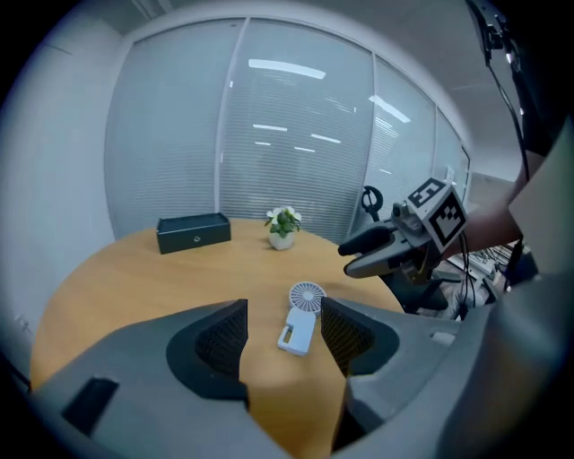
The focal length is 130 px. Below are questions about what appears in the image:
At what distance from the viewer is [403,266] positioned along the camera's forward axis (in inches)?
5.76

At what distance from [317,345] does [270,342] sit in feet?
0.25

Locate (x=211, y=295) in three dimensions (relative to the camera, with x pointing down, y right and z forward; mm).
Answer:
(141, -163, 251)

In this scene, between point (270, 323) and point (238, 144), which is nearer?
point (270, 323)

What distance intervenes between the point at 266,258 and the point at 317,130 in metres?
0.91

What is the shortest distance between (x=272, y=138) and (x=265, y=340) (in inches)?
38.49

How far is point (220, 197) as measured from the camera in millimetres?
859

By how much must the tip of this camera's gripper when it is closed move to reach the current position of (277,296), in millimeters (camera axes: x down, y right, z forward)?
(94, -29, 169)

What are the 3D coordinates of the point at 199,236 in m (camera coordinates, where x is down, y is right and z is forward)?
(0.023, -0.292, 0.405)

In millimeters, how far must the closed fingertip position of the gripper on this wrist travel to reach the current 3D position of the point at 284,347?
134

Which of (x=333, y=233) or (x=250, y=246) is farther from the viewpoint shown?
(x=333, y=233)

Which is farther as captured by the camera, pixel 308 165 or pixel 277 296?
pixel 308 165

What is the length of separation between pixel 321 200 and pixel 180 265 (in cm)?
94.1

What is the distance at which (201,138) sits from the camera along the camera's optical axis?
0.69 metres

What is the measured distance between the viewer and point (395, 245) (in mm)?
155

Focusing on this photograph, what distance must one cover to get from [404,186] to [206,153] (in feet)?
5.82

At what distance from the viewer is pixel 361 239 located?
0.23m

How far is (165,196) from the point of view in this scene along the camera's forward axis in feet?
2.49

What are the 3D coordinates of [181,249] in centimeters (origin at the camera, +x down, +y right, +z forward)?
(6.6, -34.5, 37.4)

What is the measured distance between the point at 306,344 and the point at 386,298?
0.843 ft

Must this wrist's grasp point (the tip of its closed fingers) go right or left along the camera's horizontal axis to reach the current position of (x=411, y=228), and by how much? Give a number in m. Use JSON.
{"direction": "right", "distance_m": 0.157}

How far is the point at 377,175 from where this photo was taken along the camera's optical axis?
1.00 meters

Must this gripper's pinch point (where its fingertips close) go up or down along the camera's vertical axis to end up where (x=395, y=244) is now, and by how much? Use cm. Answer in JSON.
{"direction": "up", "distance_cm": 3.3}

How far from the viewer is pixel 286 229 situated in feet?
1.42

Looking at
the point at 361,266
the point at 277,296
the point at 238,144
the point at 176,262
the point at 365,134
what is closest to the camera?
the point at 361,266

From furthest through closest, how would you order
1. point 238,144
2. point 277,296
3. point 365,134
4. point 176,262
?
point 365,134
point 238,144
point 176,262
point 277,296

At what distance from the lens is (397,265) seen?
148 millimetres
